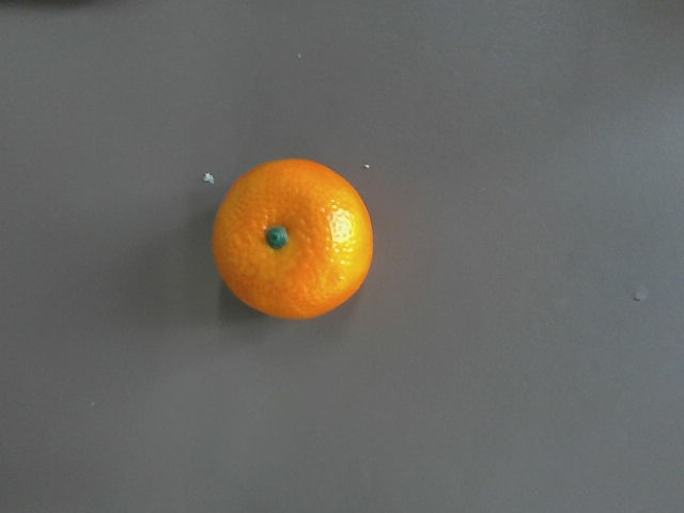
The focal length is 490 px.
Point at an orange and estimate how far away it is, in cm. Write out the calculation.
Location: (293, 230)
Endpoints: (213, 238), (372, 238)
Apparent size = 372 - 213 = 159 px
Physical size ≈ 6.8 cm
Depth = focal length · physical size / apparent size = 490 · 6.8 / 159 = 21.0 cm
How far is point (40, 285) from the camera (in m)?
0.277
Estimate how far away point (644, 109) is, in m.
0.235
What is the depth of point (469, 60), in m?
0.248
